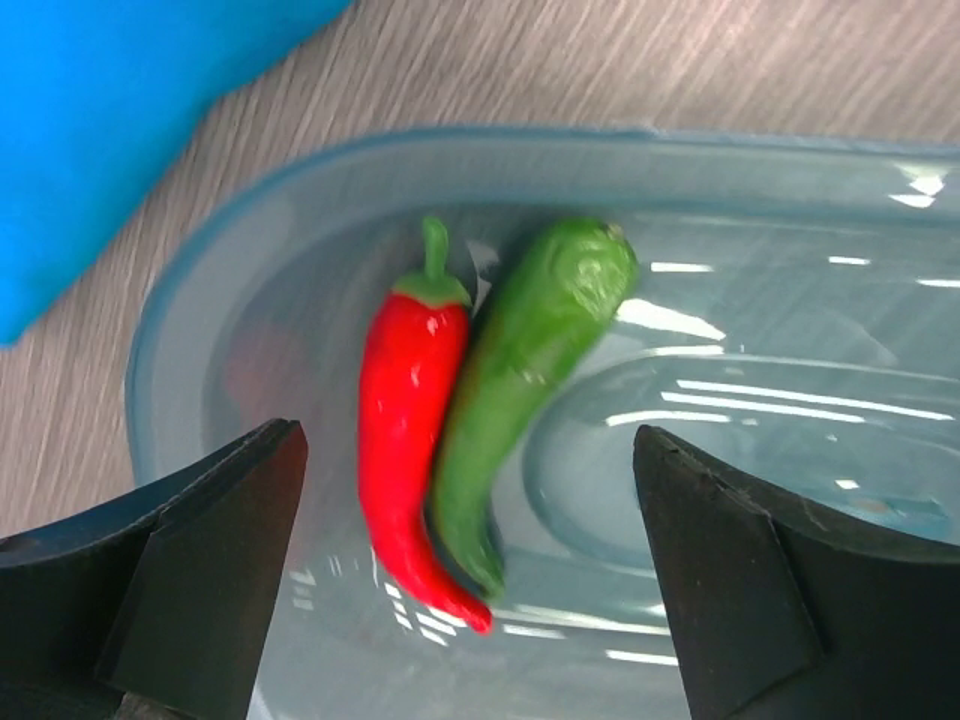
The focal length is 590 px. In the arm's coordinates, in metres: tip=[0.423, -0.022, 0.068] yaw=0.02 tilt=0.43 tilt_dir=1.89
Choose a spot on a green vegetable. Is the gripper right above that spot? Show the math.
Green vegetable: pixel (561, 299)
Going straight down, the gripper lands at: (479, 390)
Error right in the image ≈ 0.022 m
Error up in the image ≈ 0.029 m
Image right, in the arm's axes = (cos(yaw), sin(yaw)) = (cos(0.02), sin(0.02)) = (1.000, 0.020)
Image up, in the arm's axes = (-sin(yaw), cos(yaw)) = (-0.020, 1.000)
Move = error right × image right + error up × image up = 0.022 × (1.000, 0.020) + 0.029 × (-0.020, 1.000) = (0.021, 0.029) m
New position = tip + move = (0.423, -0.022) + (0.021, 0.029) = (0.444, 0.007) m
Length of the move = √(0.021² + 0.029²) = 0.036 m
Lined up (within 0.02 m)? 0.036 ≥ 0.02, so no
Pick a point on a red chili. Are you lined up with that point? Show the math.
Red chili: pixel (417, 330)
Going straight down, the gripper lands at: (479, 390)
Error right in the image ≈ -0.016 m
Error up in the image ≈ 0.019 m
Image right, in the arm's axes = (cos(yaw), sin(yaw)) = (cos(0.02), sin(0.02)) = (1.000, 0.020)
Image up, in the arm's axes = (-sin(yaw), cos(yaw)) = (-0.020, 1.000)
Move = error right × image right + error up × image up = -0.016 × (1.000, 0.020) + 0.019 × (-0.020, 1.000) = (-0.016, 0.019) m
New position = tip + move = (0.423, -0.022) + (-0.016, 0.019) = (0.407, -0.003) m
Length of the move = √((-0.016)² + 0.019²) = 0.025 m
Lined up (within 0.02 m)? 0.025 ≥ 0.02, so no
